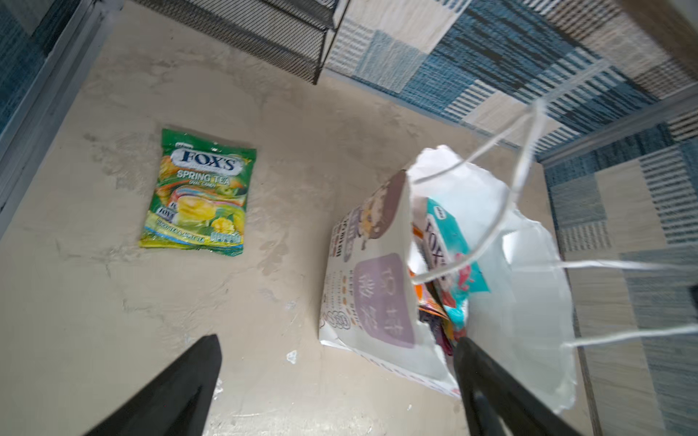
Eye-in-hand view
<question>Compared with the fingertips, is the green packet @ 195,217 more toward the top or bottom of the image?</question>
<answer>The green packet @ 195,217 is nearer the top of the image than the fingertips.</answer>
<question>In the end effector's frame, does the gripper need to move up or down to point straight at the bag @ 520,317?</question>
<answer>It's down in the gripper's frame.</answer>
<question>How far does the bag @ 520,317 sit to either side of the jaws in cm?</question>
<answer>20.8 centimetres to the right, roughly.</answer>
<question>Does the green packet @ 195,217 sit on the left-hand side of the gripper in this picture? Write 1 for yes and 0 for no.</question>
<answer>1</answer>
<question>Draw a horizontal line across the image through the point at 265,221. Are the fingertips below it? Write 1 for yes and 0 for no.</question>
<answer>1.</answer>
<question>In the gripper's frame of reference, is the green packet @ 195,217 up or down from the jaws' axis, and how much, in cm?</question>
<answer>You'd move 7.7 centimetres down.</answer>
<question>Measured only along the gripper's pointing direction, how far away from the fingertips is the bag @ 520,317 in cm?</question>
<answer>It's 12.8 centimetres.</answer>
